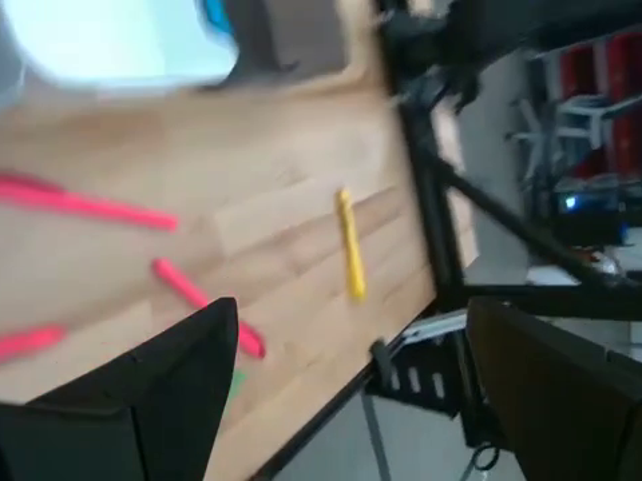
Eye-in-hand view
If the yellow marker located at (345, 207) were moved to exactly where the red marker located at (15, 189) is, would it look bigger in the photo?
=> yes
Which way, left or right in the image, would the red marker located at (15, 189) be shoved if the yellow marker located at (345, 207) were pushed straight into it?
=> left
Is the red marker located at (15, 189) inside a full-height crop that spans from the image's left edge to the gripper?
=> yes
